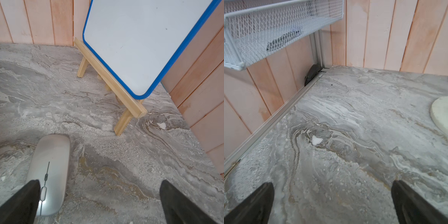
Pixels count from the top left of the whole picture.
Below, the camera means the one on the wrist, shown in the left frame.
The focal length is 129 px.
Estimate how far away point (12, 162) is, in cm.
21.0
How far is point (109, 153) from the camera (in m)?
0.242
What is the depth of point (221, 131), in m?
0.302
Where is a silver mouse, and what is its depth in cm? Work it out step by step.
Location: (51, 173)
Edges: (27, 172), (67, 178)
Size in the image = √((67 − 27)² + (178 − 172)²) = 40 px
Real size ≈ 6.0 cm
Distance = focal length × real size ÷ size in the image = 129 × 6.0 ÷ 40 = 19.4 cm
